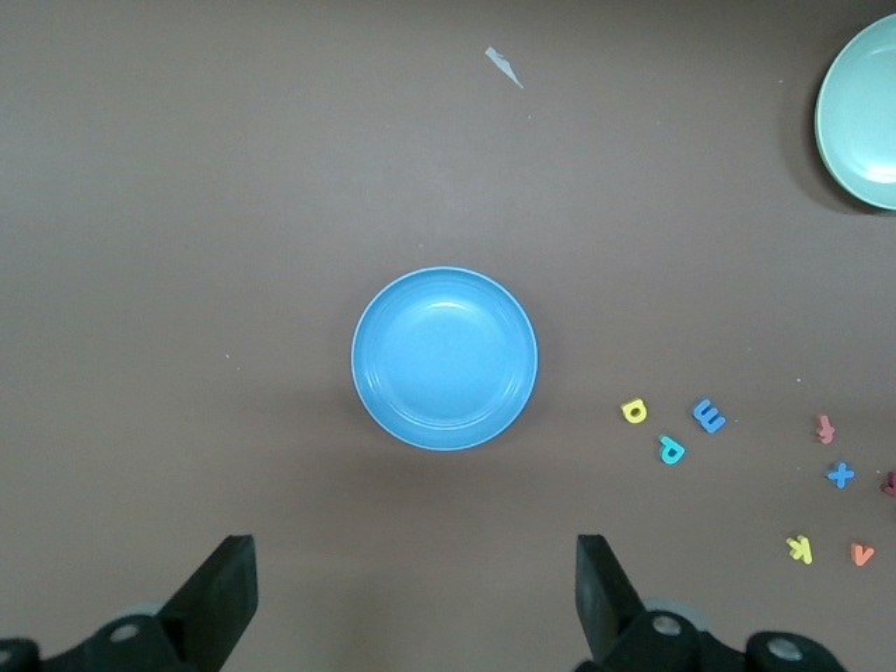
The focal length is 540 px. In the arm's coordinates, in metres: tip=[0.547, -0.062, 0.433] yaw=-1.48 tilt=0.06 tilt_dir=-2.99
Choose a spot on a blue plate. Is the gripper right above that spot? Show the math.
Blue plate: at (443, 349)
Spot straight below the gripper: (441, 341)
Offset right in the image: about 0.001 m
Offset up in the image: about -0.009 m
Image right, in the arm's axes = (cos(yaw), sin(yaw)) = (cos(-1.48), sin(-1.48)) = (0.091, -0.996)
Image up, in the arm's axes = (-sin(yaw), cos(yaw)) = (0.996, 0.091)
Move = offset right * image right + offset up * image up = 0.001 * (0.091, -0.996) + (-0.009) * (0.996, 0.091) = (-0.009, -0.002) m
New position = tip + move = (0.547, -0.062) + (-0.009, -0.002) = (0.538, -0.064) m
Distance to move = sqrt((-0.009)^2 + (-0.002)^2) = 0.009 m
Lined up (within 0.02 m)? 0.009 < 0.02, so yes
